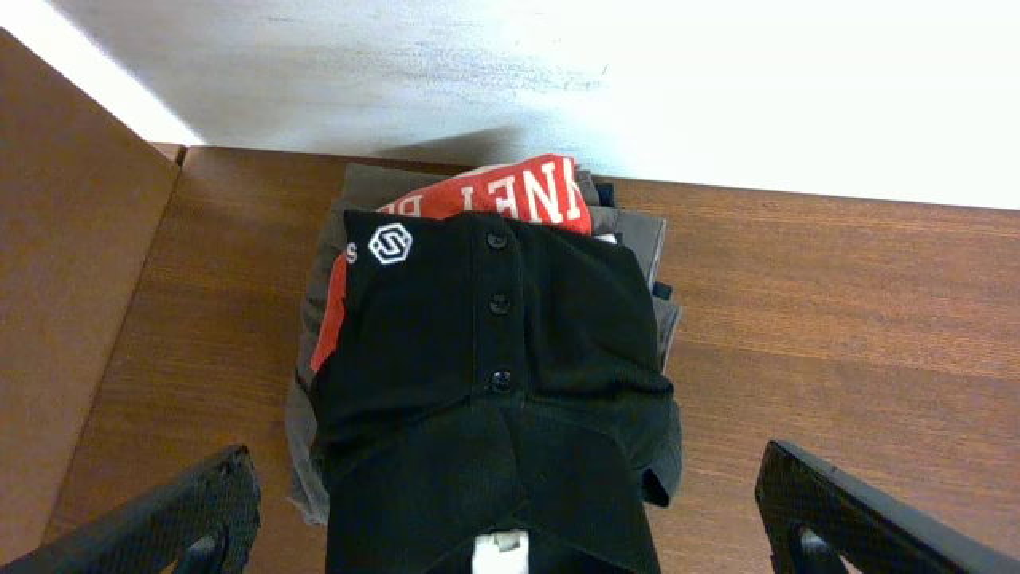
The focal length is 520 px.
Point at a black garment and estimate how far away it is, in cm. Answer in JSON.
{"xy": [494, 393], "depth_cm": 26.7}
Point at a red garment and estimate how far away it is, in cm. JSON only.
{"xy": [529, 192], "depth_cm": 34.5}
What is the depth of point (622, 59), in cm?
34.1
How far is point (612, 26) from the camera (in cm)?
31.5
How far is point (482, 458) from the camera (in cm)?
25.7
